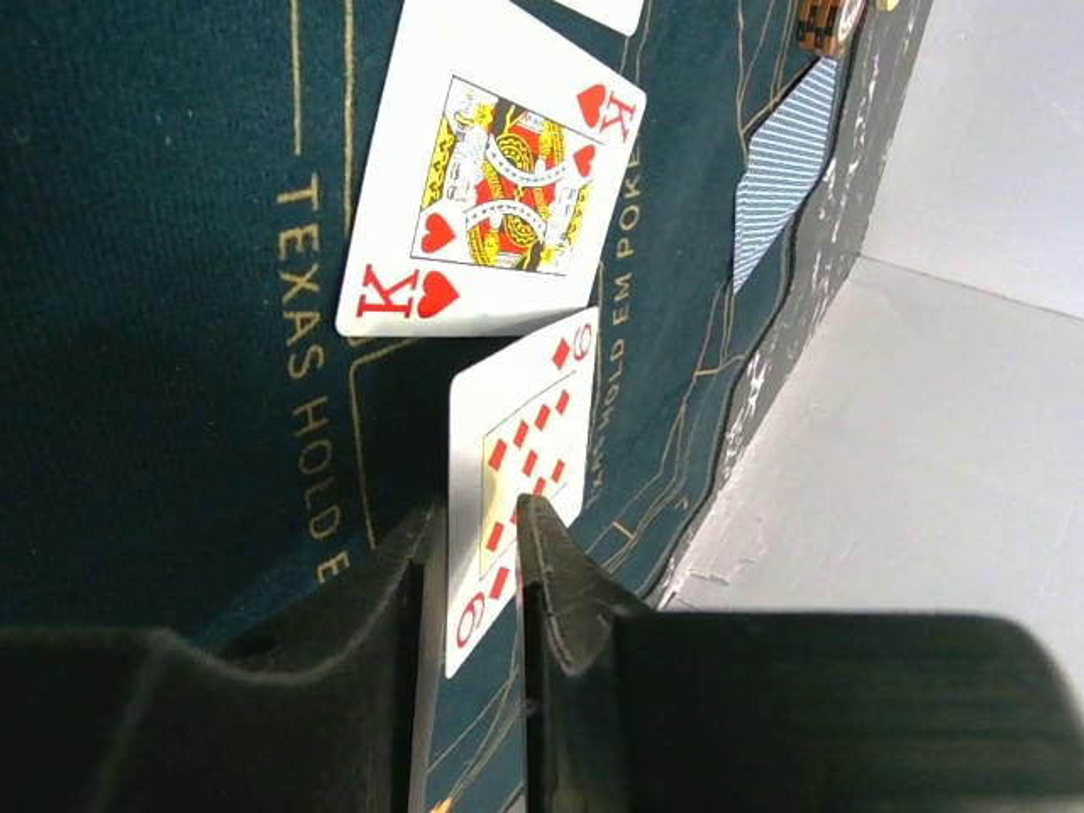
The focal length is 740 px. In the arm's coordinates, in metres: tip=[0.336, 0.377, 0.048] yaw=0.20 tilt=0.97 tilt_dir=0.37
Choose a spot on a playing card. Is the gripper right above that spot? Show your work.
Playing card: at (522, 393)
Spot straight below the gripper: (455, 489)
Gap right in the image ≈ 0.029 m
Gap up in the image ≈ 0.003 m
Image right, in the arm's axes = (cos(yaw), sin(yaw)) = (cos(0.20), sin(0.20)) = (0.980, 0.199)
Image up, in the arm's axes = (-sin(yaw), cos(yaw)) = (-0.199, 0.980)
Move = gap right × image right + gap up × image up = 0.029 × (0.980, 0.199) + 0.003 × (-0.199, 0.980) = (0.028, 0.009) m
Goal = tip + move = (0.336, 0.377) + (0.028, 0.009) = (0.364, 0.386) m
Distance to move = √(0.028² + 0.009²) = 0.029 m
Lined up (within 0.02 m)? 0.029 ≥ 0.02, so no
